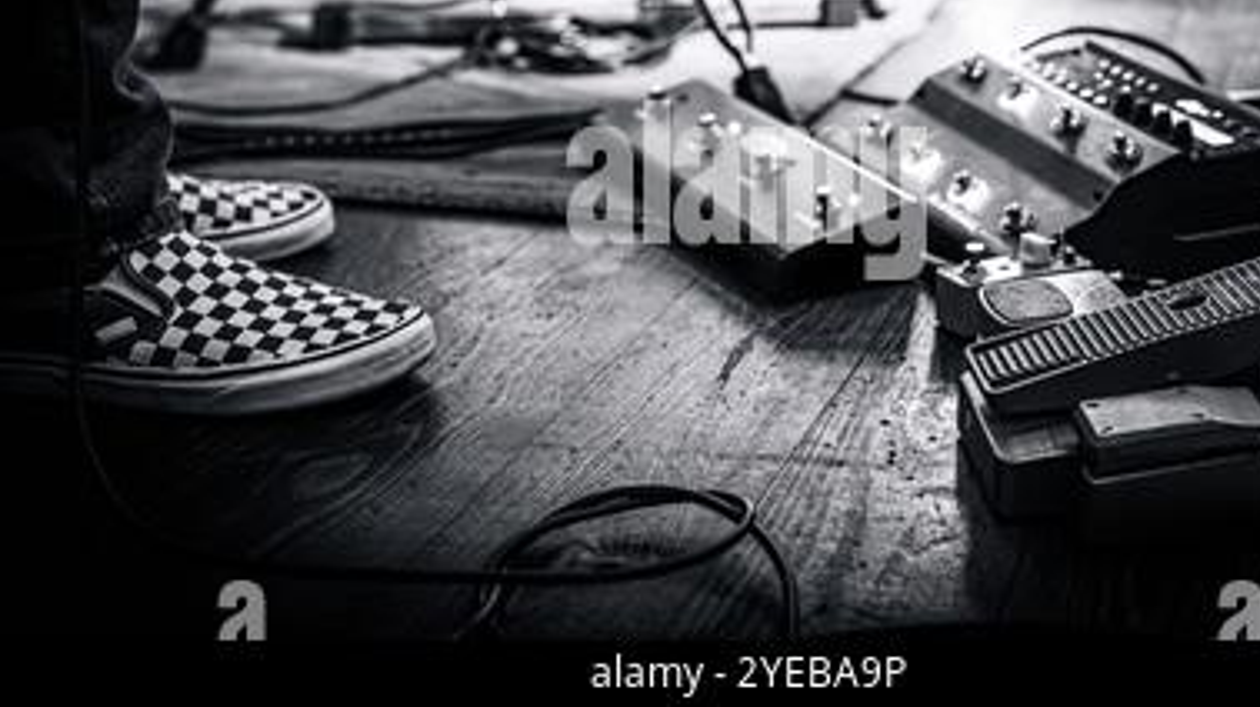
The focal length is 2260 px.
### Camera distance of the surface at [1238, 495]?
183.3 centimeters

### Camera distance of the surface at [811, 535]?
187.0 centimeters

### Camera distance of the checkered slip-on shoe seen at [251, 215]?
241.0 centimeters

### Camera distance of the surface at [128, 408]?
206.5 centimeters

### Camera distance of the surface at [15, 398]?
209.4 centimeters

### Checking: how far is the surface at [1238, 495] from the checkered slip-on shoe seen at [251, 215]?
111.7 centimeters

